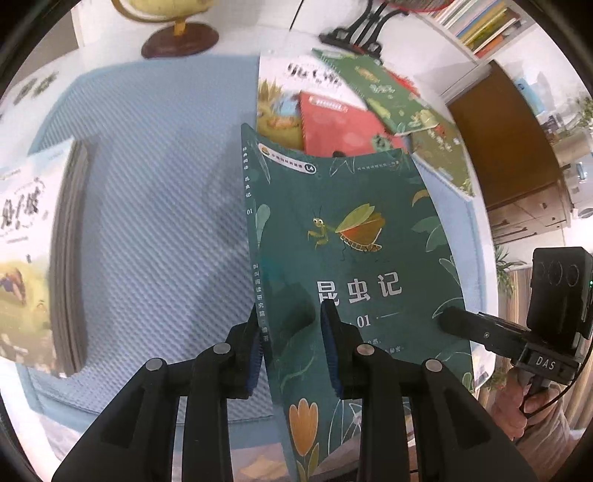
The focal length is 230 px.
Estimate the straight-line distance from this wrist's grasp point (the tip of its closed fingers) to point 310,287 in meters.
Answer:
0.018

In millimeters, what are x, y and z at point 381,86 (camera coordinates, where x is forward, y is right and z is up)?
(326, 164, 300)

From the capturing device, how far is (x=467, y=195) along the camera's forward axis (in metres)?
0.328

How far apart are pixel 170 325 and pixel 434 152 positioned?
452 mm

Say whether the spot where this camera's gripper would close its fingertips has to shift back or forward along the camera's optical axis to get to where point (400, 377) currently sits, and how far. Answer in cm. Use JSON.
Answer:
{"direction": "back", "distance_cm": 6.5}

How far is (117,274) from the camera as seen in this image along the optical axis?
0.160 m

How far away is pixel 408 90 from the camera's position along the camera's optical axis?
0.357 meters

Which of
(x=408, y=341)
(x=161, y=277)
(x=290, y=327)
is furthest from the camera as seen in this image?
(x=161, y=277)

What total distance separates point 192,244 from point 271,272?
0.343ft

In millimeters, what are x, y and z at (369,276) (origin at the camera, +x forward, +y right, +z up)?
(161, 55, -21)

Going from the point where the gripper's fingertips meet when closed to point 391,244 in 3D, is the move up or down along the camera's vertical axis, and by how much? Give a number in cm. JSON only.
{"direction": "up", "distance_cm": 3.7}

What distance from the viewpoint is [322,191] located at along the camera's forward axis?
184 millimetres

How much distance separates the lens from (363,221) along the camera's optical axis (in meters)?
0.176

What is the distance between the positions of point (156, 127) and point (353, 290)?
0.848 feet

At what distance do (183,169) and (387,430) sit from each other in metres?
0.241

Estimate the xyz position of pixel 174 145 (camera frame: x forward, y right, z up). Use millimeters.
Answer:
(198, -125, 106)

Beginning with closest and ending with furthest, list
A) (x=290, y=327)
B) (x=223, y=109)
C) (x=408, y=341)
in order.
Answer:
(x=290, y=327), (x=408, y=341), (x=223, y=109)

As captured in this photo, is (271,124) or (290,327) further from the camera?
(271,124)

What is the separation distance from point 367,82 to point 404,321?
0.390 meters

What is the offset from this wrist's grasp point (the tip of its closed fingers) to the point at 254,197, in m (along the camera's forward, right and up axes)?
(0.003, -0.024, 0.065)

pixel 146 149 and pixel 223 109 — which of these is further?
pixel 223 109

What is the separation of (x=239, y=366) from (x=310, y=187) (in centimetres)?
14.5

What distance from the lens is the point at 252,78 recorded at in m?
0.246

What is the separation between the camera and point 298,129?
0.243 m

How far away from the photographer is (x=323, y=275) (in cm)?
15.4

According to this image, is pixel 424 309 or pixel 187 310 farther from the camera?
pixel 187 310

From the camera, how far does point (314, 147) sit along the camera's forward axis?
24.0 centimetres
